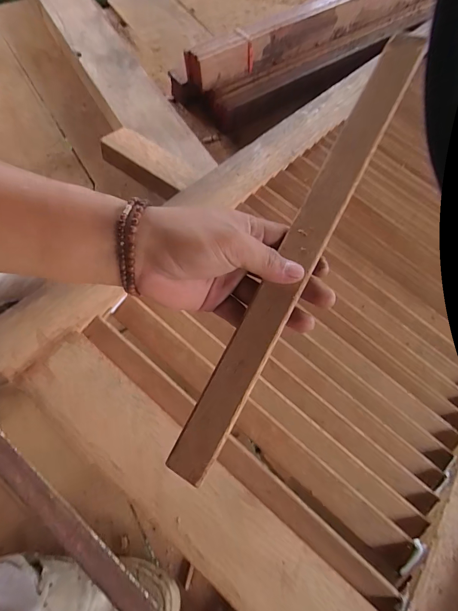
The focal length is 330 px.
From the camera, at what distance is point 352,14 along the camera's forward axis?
84.9cm

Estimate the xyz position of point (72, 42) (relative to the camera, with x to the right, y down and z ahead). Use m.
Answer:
(-0.368, -0.619, 0.778)

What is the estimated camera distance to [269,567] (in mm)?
270

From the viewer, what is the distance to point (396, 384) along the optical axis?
380mm

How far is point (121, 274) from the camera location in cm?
22.7

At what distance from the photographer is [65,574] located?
15.73 inches

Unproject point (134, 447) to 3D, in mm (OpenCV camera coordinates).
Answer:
(-83, 125, 291)

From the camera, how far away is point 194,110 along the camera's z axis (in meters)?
0.845

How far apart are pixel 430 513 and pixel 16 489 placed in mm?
380

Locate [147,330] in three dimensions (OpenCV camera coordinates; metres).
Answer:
(-0.087, 0.027, 0.355)

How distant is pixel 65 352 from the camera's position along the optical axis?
0.314m

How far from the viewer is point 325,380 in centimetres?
36.6

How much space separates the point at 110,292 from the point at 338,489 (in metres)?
0.302

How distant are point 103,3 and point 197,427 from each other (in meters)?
1.413

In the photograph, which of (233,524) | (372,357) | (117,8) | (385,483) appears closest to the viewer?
(233,524)

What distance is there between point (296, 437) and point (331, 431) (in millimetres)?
40

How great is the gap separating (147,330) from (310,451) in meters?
0.207

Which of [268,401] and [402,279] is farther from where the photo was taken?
[402,279]

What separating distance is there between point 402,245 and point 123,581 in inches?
20.05

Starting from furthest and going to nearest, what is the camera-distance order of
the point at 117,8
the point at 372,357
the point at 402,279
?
the point at 117,8, the point at 402,279, the point at 372,357

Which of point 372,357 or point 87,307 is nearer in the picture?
point 87,307

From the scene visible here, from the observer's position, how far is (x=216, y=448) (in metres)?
0.232

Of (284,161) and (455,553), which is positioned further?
(284,161)
